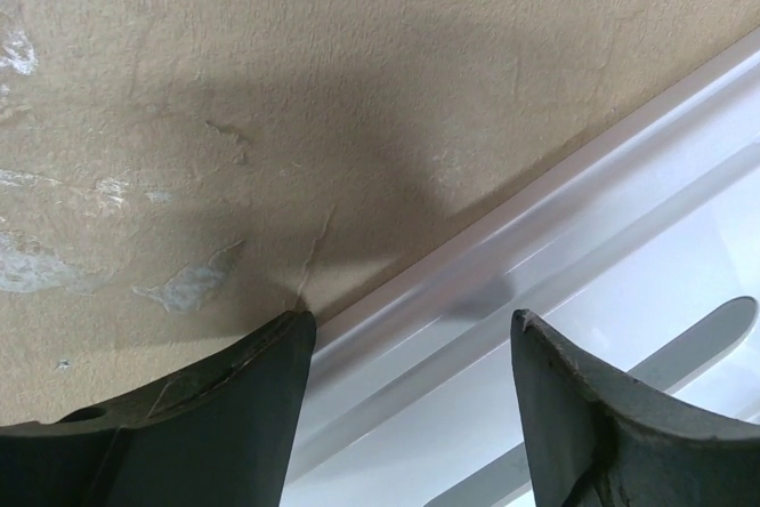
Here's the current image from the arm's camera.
1. If the hand keeps moving straight where it points, how far until the fingertips are level with the lid near (698, 215), in centimetres?
4.1 centimeters
2. Align with the lid near (698, 215): left or right?
Right
